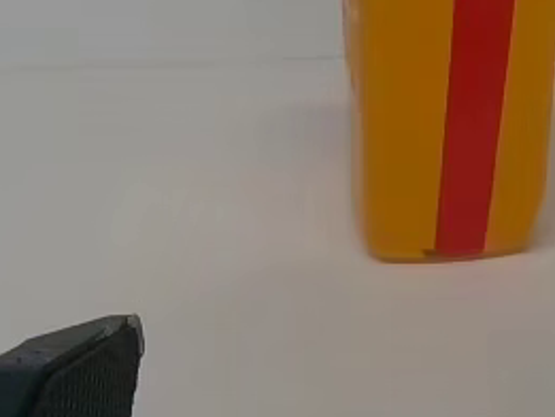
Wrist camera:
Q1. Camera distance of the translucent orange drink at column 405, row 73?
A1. approx. 17.7 cm

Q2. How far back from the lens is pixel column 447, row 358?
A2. approx. 16.8 cm

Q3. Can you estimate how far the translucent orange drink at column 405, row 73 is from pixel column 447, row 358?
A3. approx. 6.0 cm

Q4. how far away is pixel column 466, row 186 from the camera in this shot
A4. approx. 18.9 cm

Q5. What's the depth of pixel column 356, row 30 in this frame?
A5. approx. 18.0 cm

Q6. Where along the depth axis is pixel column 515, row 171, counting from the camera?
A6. approx. 18.7 cm

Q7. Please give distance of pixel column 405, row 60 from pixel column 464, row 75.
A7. approx. 1.3 cm

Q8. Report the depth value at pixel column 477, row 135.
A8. approx. 18.3 cm

